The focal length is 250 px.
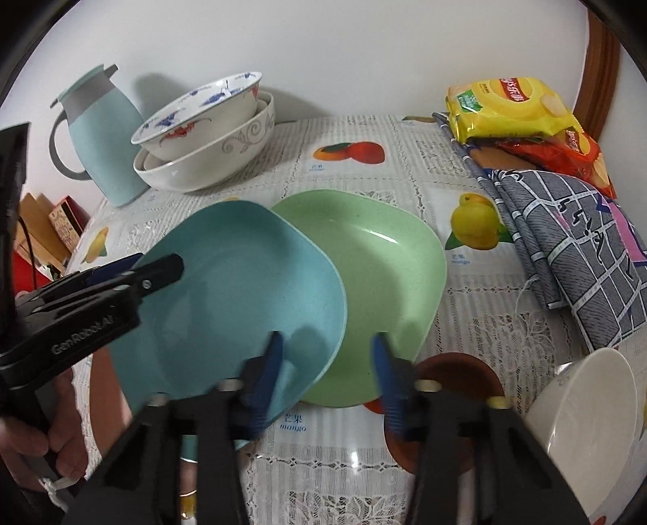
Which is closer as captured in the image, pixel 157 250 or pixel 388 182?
pixel 157 250

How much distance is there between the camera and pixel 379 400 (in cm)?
13.9

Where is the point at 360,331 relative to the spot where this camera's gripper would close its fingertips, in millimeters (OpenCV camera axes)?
(20, 1, 31)

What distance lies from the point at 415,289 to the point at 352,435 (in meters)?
0.108

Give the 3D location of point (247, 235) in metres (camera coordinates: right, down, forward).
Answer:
(-0.054, -0.026, 0.157)

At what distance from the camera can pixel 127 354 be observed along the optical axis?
0.361 feet

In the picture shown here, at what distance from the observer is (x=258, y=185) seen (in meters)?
0.247

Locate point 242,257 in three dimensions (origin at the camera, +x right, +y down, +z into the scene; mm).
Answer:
(-55, -11, 153)

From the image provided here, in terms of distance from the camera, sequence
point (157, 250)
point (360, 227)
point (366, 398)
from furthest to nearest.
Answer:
point (360, 227), point (157, 250), point (366, 398)

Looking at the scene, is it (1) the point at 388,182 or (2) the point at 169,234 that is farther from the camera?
(1) the point at 388,182

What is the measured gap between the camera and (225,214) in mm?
156

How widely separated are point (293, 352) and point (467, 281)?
0.140m

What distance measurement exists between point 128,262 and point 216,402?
14.8cm

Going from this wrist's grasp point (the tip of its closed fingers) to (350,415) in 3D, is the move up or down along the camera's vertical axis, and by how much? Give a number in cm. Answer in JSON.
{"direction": "down", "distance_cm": 5.0}

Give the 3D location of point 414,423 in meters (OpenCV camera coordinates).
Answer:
(0.027, 0.047, 0.065)

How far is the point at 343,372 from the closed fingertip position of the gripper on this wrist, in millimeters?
29

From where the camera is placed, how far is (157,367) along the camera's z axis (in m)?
0.120

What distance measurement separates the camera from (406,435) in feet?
0.212

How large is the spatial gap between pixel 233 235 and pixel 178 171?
122 mm

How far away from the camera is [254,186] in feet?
0.811

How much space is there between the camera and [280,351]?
10.1cm

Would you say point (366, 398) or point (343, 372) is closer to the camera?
point (366, 398)

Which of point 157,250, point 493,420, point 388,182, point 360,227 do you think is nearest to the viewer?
point 493,420

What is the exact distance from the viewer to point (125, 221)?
0.265 metres

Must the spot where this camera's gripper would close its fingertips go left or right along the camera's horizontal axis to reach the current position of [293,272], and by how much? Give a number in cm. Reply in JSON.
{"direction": "left", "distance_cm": 2.0}

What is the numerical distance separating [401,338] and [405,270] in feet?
0.176

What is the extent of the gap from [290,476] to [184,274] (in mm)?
151
